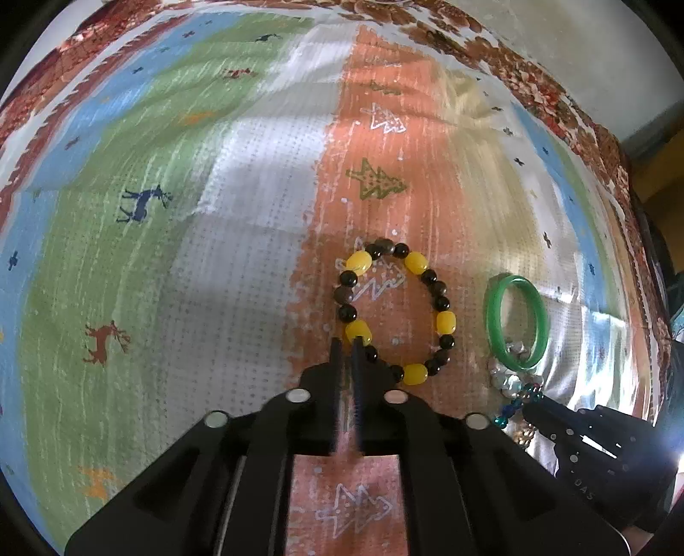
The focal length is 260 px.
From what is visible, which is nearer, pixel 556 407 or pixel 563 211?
pixel 556 407

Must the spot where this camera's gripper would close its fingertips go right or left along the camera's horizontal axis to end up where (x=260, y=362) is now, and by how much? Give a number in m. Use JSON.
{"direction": "left", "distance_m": 0.040}

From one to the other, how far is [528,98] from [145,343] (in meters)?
0.779

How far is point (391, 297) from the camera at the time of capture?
0.146 m

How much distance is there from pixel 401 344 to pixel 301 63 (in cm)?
27.4

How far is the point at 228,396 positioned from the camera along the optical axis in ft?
0.338

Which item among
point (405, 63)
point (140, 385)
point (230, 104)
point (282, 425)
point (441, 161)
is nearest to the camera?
point (282, 425)

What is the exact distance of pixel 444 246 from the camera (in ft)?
0.550

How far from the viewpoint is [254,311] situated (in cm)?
12.0

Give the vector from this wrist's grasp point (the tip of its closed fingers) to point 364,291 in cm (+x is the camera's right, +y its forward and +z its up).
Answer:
(1.0, 1.2, 3.0)

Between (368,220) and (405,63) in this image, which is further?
(405,63)

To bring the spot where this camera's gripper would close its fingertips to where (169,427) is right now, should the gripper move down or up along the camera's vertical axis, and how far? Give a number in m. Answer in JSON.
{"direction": "down", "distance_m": 0.033}

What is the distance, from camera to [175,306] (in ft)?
0.353

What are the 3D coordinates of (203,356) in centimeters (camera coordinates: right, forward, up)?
(-6.6, 10.5, -3.4)

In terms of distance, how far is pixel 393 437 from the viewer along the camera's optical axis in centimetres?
6.5

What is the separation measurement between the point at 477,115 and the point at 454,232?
0.222 m

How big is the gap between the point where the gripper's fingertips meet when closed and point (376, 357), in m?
0.016

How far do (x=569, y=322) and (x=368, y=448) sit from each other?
249mm

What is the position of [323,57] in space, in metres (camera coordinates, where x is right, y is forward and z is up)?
(-0.025, 0.207, 0.243)

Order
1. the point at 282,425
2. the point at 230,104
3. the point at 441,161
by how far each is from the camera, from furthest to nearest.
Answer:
the point at 441,161 > the point at 230,104 > the point at 282,425

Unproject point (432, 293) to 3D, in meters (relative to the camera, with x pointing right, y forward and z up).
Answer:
(0.052, 0.155, -0.007)

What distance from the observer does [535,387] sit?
154mm

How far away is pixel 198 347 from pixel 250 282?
0.041 m

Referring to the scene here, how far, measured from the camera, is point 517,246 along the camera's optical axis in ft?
0.623

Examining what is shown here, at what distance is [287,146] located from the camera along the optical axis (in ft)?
0.505

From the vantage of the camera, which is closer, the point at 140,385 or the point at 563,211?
the point at 140,385

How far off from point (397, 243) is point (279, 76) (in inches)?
7.57
